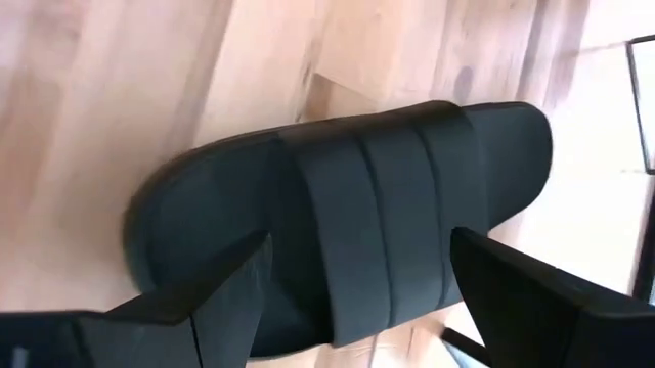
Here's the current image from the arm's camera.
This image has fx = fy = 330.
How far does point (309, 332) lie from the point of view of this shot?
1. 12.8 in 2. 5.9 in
2
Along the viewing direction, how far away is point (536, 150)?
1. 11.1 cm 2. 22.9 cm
2
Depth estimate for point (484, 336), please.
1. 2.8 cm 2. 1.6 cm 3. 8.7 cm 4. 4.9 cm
3
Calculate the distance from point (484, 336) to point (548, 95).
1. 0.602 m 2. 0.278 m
2
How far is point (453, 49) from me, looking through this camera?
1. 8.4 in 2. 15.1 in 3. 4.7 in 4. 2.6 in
1
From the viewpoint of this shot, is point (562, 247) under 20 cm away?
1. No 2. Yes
1
